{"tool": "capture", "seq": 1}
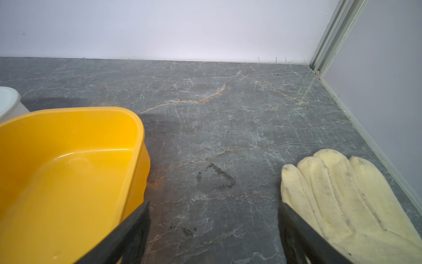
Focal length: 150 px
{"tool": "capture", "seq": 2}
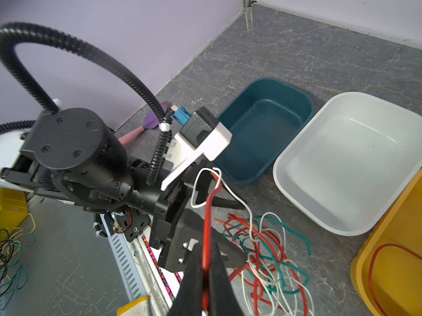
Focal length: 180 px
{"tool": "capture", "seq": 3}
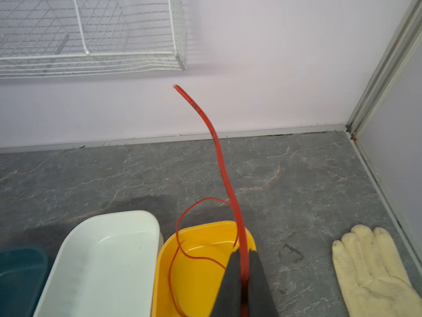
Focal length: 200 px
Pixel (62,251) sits 38.5 centimeters from the camera.
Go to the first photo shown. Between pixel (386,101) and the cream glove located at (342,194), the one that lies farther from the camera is pixel (386,101).
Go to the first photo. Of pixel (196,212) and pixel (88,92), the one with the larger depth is pixel (88,92).
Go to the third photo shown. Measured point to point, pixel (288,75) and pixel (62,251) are 55.0 centimeters apart.
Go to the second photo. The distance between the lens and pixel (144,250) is 42.4 centimeters.
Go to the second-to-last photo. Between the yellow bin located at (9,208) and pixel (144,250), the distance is 48.1 centimeters.
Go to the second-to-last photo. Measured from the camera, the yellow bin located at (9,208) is 52.9 centimeters away.
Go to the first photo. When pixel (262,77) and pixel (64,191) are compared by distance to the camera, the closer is pixel (64,191).
